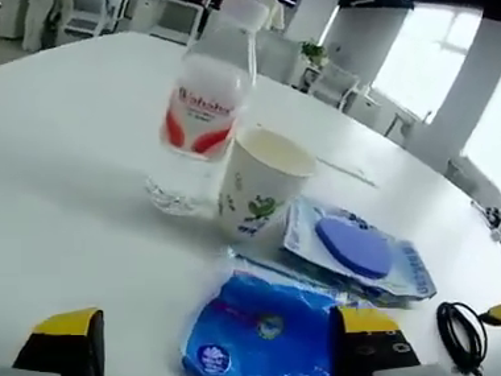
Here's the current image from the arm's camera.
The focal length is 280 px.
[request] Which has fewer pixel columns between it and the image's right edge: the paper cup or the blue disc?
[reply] the blue disc
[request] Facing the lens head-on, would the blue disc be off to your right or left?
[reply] left
